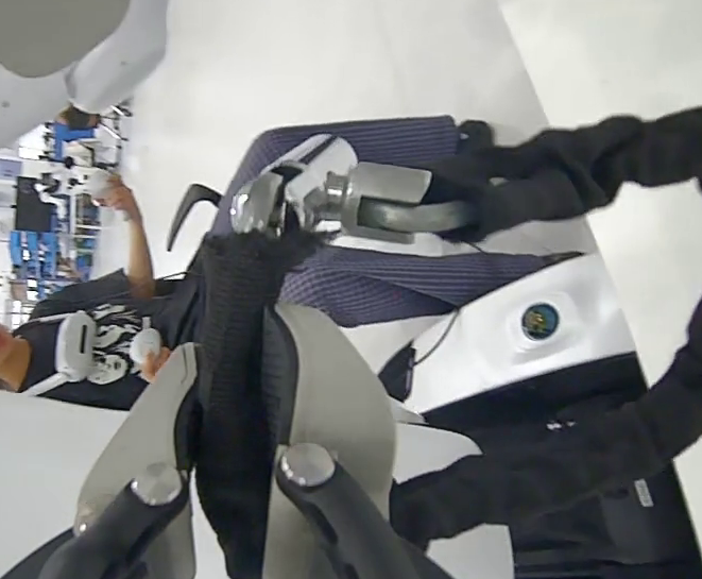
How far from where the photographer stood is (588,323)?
65.0cm

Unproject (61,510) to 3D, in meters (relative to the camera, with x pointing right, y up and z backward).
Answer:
(-0.142, -0.108, -0.218)

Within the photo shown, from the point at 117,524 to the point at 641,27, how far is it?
14.99 inches

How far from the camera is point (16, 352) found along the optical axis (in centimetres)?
113.2

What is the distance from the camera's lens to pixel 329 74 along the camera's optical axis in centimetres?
202.9

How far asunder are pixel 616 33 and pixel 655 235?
12.6 cm

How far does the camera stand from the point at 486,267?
985mm

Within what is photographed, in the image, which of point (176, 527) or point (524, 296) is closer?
point (176, 527)

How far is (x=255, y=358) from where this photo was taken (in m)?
0.10

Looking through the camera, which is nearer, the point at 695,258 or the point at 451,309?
the point at 695,258

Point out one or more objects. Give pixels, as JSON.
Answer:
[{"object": "lock", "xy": [357, 191]}]

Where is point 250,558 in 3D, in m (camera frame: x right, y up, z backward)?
(-0.021, -0.057, -0.100)

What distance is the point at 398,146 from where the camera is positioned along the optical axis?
1.16m

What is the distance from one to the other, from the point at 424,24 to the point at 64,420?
162.3cm

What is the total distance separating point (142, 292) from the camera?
130.4 cm

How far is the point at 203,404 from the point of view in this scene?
0.322 feet

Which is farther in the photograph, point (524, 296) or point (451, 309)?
point (451, 309)

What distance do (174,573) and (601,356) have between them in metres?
0.64
